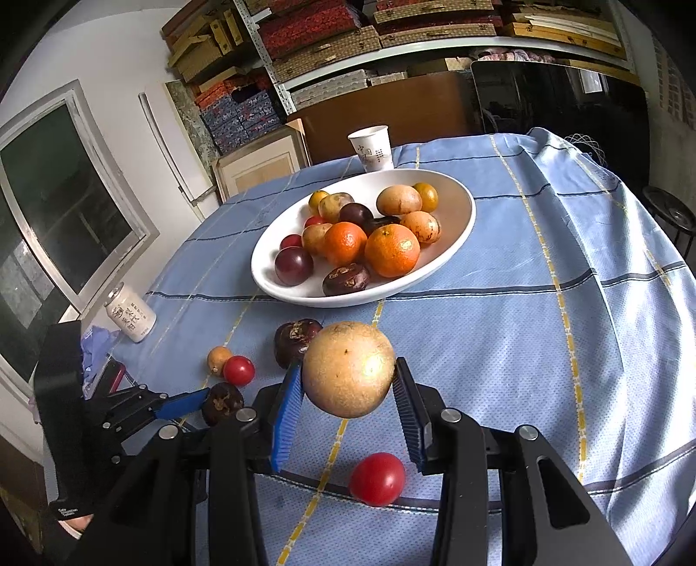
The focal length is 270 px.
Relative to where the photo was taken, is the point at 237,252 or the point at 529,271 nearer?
the point at 529,271

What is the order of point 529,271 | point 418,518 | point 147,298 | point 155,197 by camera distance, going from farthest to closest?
point 155,197 > point 147,298 > point 529,271 > point 418,518

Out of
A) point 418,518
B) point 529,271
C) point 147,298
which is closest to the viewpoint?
point 418,518

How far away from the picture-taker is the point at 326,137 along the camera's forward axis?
3.875ft

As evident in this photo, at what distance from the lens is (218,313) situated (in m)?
0.31

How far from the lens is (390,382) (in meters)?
0.11

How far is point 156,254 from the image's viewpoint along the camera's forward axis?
116.9 cm

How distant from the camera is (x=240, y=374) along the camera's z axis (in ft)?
0.68

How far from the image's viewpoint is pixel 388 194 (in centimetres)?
25.7

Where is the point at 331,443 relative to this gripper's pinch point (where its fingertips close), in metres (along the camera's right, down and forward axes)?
(-0.014, 0.063, 0.033)

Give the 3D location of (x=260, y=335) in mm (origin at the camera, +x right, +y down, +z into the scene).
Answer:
(-91, 39, 258)

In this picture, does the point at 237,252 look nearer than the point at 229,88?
Yes

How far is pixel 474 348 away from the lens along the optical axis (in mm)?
177

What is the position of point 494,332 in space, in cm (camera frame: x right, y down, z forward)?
(10.7, 2.7, 17.8)

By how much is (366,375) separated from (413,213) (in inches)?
7.21

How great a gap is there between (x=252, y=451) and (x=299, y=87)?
1.52 metres

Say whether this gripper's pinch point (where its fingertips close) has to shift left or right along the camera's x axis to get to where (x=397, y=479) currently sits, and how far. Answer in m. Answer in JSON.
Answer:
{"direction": "right", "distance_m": 0.023}

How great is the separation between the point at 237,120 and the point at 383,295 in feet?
5.46

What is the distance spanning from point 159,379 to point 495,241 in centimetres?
42.3

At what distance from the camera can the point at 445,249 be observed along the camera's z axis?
0.730ft

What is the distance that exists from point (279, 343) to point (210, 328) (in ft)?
0.47

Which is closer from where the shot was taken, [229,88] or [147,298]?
[147,298]

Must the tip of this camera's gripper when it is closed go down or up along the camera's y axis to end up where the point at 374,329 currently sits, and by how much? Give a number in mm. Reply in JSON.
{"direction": "up", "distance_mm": 21}

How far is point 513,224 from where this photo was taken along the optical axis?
0.25m

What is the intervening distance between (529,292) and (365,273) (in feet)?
0.47

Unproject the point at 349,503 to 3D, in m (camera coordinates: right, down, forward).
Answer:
(-0.001, 0.126, 0.128)

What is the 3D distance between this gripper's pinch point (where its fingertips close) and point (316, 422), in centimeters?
7.6
